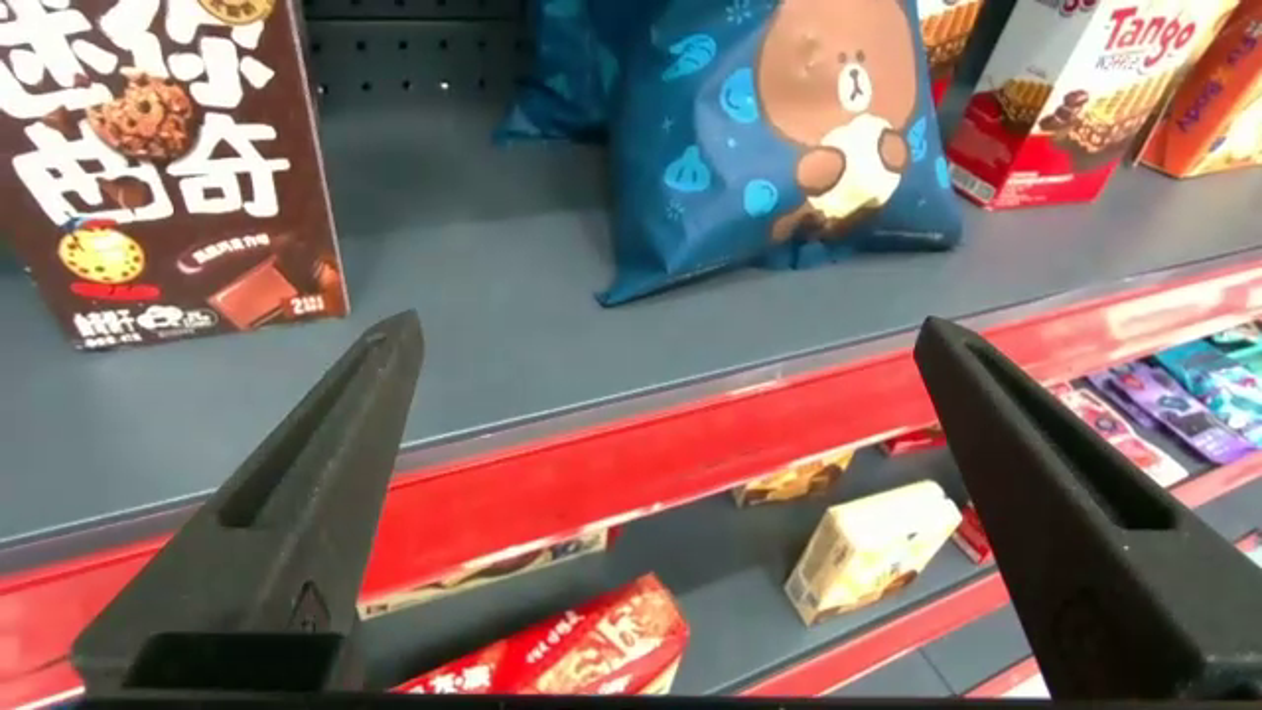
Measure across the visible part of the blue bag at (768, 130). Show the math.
True span ≈ 15.5 cm
Edge pixels: (612, 157), (931, 103)
Span in the image = √((931 - 612)² + (157 - 103)²) = 324 px
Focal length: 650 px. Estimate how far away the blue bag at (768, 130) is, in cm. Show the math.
Depth = focal length · true span / span in the image = 650 · 15.5 / 324 = 31.1 cm
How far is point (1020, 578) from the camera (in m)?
0.090
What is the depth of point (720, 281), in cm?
31.6
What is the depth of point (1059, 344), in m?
0.340
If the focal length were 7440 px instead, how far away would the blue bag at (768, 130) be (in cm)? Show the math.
Depth = focal length · true span / span in the image = 7440 · 15.5 / 324 = 355.9 cm
